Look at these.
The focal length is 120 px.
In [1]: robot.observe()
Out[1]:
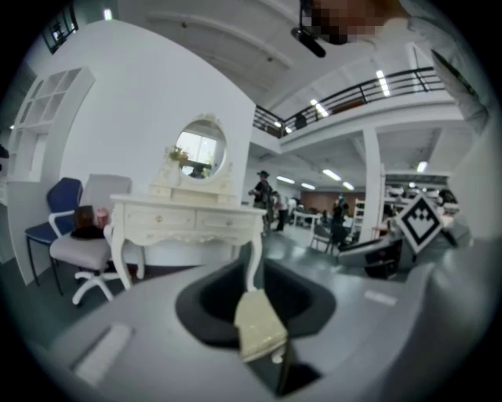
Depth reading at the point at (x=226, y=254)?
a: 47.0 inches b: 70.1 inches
a
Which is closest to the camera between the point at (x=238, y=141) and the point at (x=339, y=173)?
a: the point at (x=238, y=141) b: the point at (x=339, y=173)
a
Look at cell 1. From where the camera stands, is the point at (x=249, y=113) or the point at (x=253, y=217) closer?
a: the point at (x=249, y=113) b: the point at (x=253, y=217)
b
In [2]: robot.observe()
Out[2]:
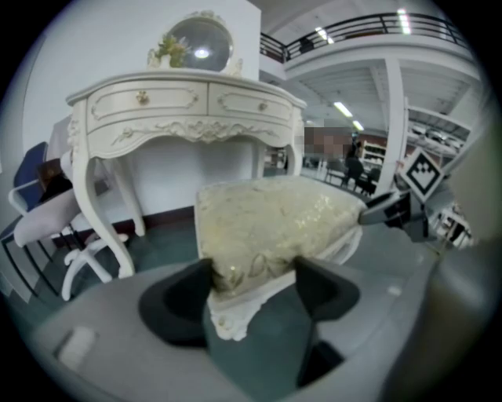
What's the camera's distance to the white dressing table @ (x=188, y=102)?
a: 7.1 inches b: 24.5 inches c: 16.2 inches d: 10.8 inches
d
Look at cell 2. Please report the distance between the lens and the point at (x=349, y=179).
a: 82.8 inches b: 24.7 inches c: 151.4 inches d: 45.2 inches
a
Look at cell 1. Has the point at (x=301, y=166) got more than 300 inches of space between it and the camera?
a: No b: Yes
a
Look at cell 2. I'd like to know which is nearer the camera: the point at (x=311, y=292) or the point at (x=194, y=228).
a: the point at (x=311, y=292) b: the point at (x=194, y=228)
a
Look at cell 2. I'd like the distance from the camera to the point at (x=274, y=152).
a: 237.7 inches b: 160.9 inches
b
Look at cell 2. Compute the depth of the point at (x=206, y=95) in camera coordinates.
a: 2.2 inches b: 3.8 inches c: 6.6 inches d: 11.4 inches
d
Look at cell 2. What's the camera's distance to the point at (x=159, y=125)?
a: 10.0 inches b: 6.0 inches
a
